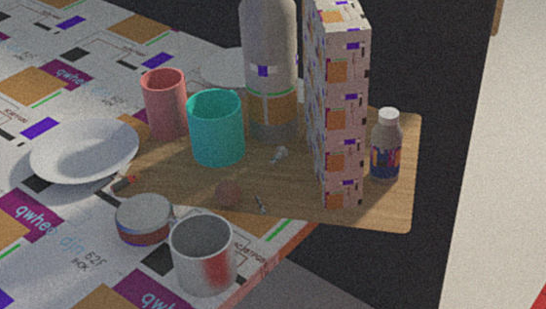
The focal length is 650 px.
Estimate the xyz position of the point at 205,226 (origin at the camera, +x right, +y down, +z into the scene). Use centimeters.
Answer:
(-9.2, 9.9, 89.0)

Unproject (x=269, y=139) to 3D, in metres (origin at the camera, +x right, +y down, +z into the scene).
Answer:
(-0.007, -0.025, 1.106)

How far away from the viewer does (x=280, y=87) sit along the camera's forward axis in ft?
3.418

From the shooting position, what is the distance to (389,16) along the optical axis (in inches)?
54.29

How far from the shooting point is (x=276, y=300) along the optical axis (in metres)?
2.028

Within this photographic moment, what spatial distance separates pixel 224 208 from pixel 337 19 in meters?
0.346

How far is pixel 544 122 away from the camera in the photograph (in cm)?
268.1

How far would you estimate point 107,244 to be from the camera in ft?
3.106

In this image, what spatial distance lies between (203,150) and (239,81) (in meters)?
0.257

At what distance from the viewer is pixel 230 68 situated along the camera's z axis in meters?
1.303

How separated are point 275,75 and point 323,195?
8.16 inches

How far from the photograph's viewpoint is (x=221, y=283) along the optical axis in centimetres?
85.3

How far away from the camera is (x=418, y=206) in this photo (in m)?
1.621

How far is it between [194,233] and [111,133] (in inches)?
13.22

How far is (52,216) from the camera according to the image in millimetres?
998

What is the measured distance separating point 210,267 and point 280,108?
33.9cm

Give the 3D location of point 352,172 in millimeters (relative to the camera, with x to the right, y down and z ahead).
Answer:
(116, 25, 935)
